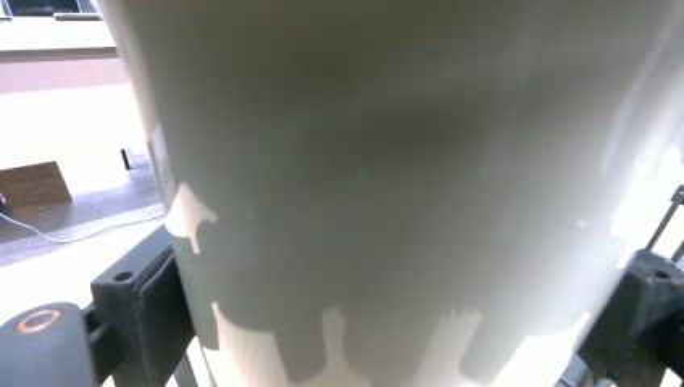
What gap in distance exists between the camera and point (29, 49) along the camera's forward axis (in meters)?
1.082

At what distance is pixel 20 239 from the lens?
135.8 centimetres

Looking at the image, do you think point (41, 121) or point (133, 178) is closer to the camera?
point (41, 121)

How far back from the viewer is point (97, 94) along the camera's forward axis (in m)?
1.239

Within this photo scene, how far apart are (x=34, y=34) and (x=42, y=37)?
22 millimetres

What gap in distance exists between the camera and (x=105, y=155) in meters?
2.103

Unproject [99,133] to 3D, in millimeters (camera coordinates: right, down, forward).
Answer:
(-907, -227, 1297)

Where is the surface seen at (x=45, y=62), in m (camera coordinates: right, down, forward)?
(-0.955, -0.425, 1.120)

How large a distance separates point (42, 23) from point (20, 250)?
82.1 cm

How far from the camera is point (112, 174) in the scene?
6.211 ft

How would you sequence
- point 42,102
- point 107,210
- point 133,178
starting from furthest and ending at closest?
point 133,178
point 107,210
point 42,102

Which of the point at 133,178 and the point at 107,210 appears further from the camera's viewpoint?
the point at 133,178

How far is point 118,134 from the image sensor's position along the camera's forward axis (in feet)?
4.396

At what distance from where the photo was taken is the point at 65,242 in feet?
4.484

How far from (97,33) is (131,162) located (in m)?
1.035

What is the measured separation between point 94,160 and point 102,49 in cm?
110.1

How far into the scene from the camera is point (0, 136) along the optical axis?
3.727ft

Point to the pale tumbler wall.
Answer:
(387, 179)
